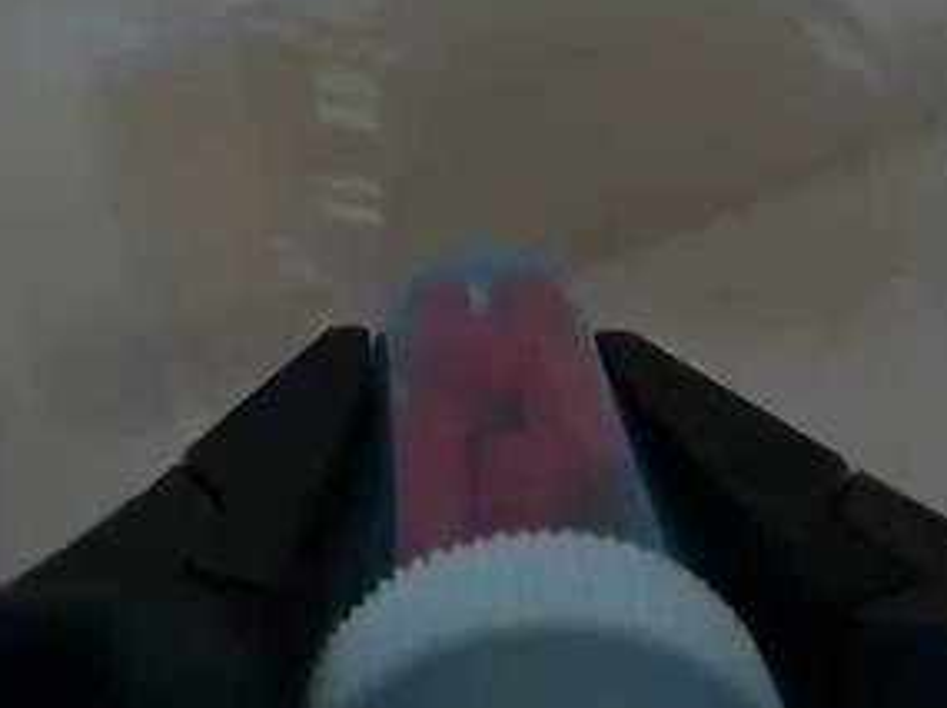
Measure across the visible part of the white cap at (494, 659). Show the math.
Actual size ~ 2.2 cm
Opposite edges: (323, 659), (759, 659)
Size in pixels = 759 - 323 = 436 px
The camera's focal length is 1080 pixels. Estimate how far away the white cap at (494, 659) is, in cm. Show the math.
Distance from the camera = focal length * actual size / size in pixels = 1080 * 2.2 / 436 = 5.4 cm
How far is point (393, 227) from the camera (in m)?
0.139
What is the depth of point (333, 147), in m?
0.137
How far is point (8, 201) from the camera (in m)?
0.146
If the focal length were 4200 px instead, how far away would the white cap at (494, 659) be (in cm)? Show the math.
Distance from the camera = focal length * actual size / size in pixels = 4200 * 2.2 / 436 = 21.2 cm
